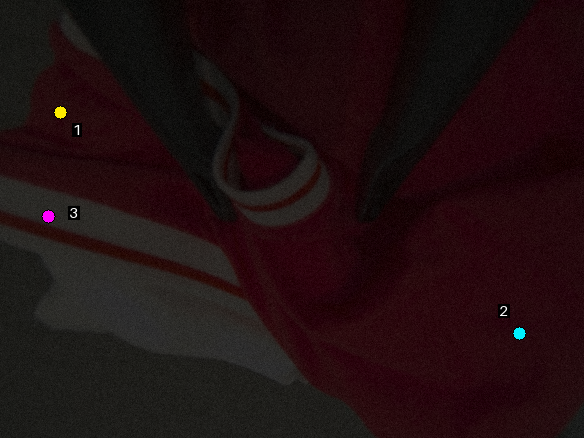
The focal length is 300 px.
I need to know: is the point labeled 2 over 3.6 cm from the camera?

Yep

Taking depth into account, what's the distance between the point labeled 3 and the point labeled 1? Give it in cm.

3.0 cm

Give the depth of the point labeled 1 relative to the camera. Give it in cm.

8.7 cm

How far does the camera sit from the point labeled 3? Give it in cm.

8.7 cm

